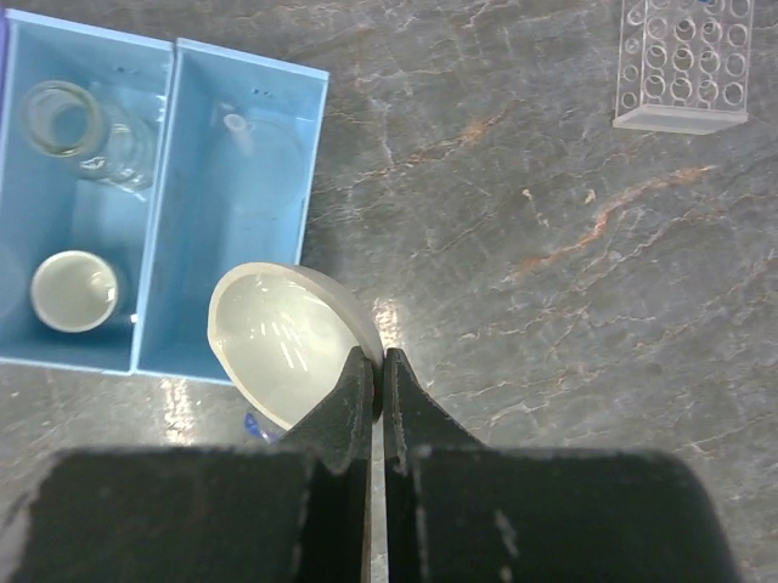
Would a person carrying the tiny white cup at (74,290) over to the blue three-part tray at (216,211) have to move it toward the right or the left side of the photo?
Right
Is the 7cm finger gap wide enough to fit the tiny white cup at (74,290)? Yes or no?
Yes
